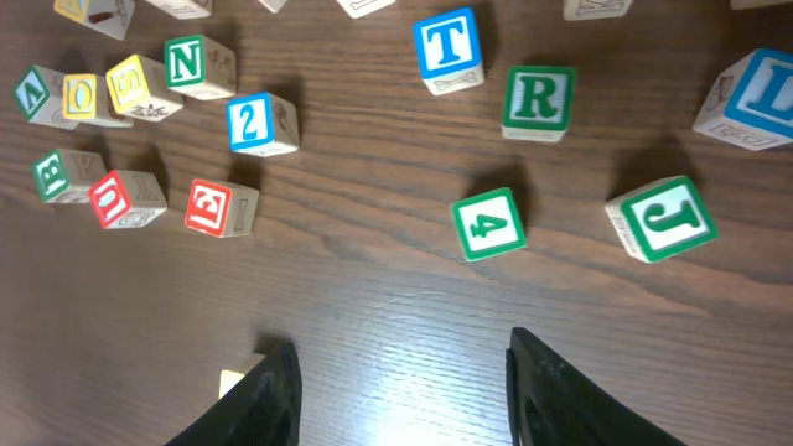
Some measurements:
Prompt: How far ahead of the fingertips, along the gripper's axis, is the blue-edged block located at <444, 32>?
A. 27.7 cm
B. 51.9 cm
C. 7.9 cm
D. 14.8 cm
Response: D

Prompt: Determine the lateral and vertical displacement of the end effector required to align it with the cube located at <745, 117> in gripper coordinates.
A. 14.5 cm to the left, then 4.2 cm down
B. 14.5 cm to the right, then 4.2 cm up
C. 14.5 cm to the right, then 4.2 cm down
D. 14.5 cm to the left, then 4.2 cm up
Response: B

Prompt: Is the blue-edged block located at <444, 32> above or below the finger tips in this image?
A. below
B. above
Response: B

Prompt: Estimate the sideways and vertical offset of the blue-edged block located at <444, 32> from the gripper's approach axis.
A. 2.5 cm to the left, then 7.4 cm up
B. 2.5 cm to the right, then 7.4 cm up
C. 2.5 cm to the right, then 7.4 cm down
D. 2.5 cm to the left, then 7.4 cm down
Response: B

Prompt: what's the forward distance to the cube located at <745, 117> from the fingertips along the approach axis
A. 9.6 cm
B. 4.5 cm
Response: A

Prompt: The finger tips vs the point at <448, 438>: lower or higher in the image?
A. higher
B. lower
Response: A

